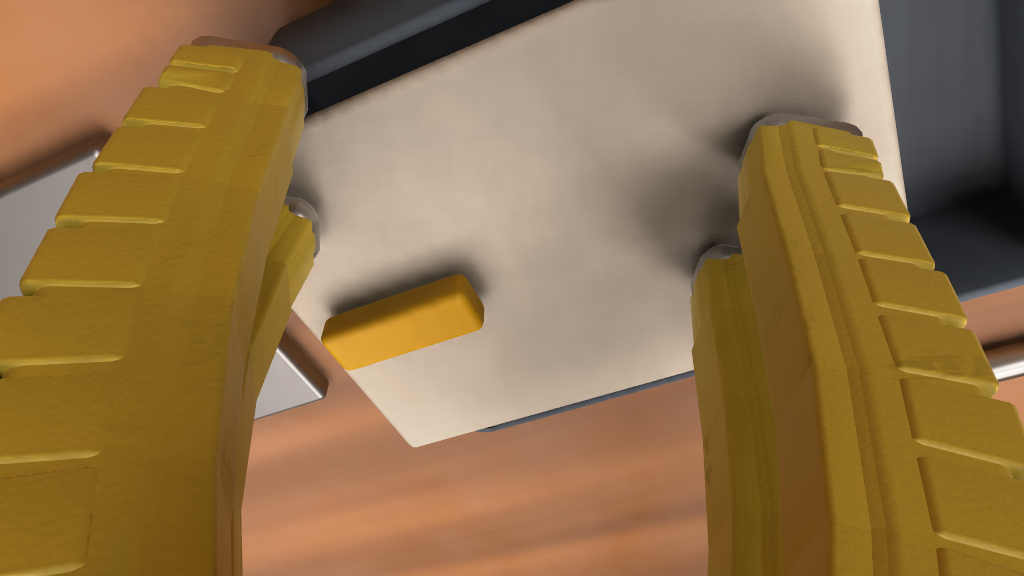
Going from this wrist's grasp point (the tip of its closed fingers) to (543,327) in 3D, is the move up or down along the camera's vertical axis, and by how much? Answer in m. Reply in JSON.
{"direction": "down", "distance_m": 0.026}

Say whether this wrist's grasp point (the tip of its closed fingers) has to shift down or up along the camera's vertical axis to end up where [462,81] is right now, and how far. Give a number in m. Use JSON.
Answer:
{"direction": "up", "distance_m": 0.019}

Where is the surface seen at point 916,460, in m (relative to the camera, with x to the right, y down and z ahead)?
(0.042, 0.018, 0.080)

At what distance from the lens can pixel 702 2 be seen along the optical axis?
0.417 feet

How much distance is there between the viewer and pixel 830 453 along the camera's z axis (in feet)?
0.263

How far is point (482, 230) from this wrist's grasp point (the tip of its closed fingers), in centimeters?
1.5

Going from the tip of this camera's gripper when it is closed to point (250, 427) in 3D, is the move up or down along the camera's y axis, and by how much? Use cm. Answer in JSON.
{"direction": "down", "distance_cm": 3.9}

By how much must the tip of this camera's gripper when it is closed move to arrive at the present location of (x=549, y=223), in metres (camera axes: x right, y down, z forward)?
(0.007, 0.004, 0.011)

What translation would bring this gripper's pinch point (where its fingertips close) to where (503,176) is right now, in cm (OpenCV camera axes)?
(-0.2, -0.4, 0.4)

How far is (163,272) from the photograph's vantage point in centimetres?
8.6

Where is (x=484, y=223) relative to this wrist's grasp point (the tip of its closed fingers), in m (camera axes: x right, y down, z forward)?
(-0.006, 0.004, 0.011)

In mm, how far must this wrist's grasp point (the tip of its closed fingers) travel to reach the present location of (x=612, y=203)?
21

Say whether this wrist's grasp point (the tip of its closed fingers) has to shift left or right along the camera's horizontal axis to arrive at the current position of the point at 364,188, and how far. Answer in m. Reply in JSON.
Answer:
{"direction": "left", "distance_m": 0.030}

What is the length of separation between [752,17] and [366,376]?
0.117m

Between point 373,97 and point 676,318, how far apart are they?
8.2 centimetres

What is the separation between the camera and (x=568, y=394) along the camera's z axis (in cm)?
19.2

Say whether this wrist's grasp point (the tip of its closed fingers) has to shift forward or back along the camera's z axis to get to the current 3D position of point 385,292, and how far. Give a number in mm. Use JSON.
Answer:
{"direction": "forward", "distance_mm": 24}

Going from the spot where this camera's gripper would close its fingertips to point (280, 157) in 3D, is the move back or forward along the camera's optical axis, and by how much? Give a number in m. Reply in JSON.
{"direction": "back", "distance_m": 0.031}

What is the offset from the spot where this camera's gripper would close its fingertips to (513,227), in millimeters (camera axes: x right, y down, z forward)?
(-1, 5, 12)

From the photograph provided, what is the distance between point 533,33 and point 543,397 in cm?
9.4
